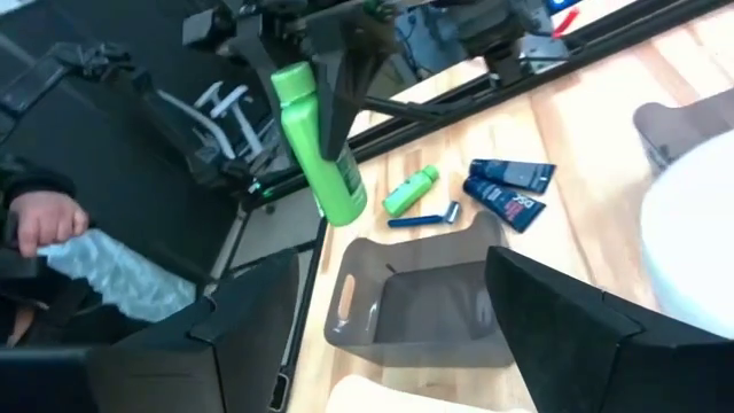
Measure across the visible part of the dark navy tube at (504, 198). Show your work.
Actual size ≈ 9.5 cm
Opposite edges: (475, 176), (533, 220)
Size in the image = √((533 - 475)² + (220 - 176)²) = 73 px
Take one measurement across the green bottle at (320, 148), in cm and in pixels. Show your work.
Actual size ≈ 9.4 cm
Opposite edges: (283, 69), (354, 220)
Size in the image = √((354 - 283)² + (220 - 69)²) = 167 px
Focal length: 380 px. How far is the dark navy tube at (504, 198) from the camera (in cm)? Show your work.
Depth = focal length × actual size / size in the image = 380 × 9.5 / 73 = 49.5 cm
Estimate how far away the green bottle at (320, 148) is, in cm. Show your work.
Depth = focal length × actual size / size in the image = 380 × 9.4 / 167 = 21.4 cm
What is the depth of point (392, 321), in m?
0.465
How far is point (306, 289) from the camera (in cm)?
59.7
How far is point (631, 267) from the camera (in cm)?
34.8
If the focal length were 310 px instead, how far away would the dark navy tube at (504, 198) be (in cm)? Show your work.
Depth = focal length × actual size / size in the image = 310 × 9.5 / 73 = 40.3 cm
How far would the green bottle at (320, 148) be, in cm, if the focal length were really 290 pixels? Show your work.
Depth = focal length × actual size / size in the image = 290 × 9.4 / 167 = 16.3 cm
